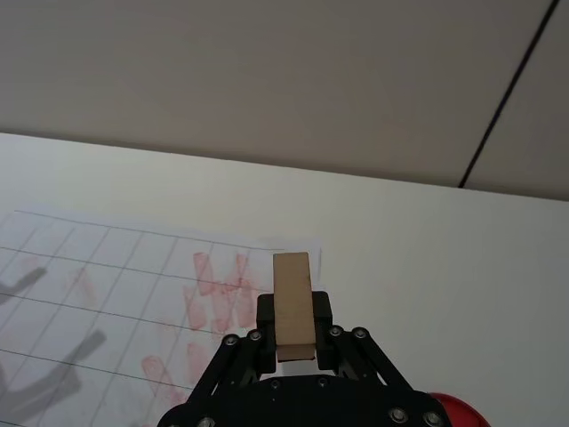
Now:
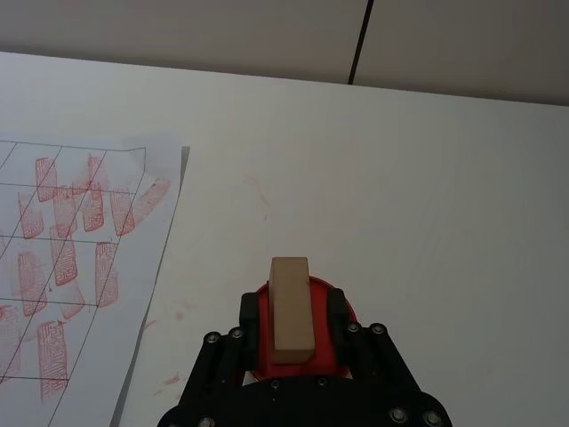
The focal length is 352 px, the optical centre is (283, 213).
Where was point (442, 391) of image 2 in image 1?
out of view
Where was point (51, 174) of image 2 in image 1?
[207, 269]
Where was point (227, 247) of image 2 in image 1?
hidden
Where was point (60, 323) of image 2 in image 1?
hidden
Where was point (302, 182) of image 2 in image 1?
[429, 289]
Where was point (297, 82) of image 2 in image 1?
[414, 185]
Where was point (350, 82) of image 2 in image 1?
[461, 184]
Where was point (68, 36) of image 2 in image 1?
[211, 139]
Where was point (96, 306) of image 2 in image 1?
hidden
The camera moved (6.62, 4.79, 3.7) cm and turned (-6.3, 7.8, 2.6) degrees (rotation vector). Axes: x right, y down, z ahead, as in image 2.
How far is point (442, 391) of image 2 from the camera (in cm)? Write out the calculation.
In image 1: out of view, so can't triangulate
Depth by eye ≈ 19.7 cm
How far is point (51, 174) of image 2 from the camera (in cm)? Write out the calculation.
In image 1: (207, 269)
Lens distortion: small
Without the rotation = (207, 269) rotated by (6.3, -7.8, -2.6) degrees = (158, 236)
Shift in x = 158 - 51 = 107 px
Pixels from centre = 158 - 283 = -125 px
Depth = (focal length * move right - pixels from centre * move ahead) / shift = (352 * 6.62 - (-125) * 3.7) / 107 = (2330.24 - (-462.5)) / 107 = 2792.74 / 107 = 26.1 cm
